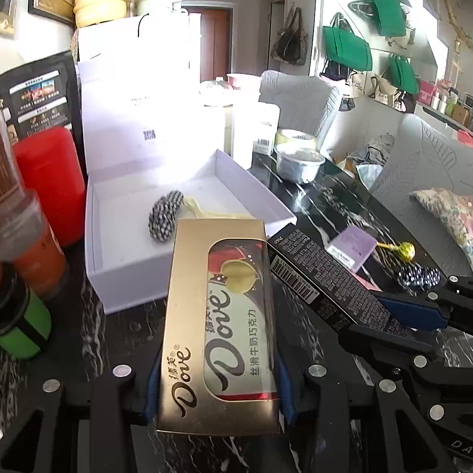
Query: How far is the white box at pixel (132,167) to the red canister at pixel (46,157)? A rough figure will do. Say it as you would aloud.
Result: One hundred fifty-nine millimetres
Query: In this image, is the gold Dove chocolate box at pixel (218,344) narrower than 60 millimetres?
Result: Yes
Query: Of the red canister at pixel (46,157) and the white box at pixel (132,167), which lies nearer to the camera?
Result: The red canister
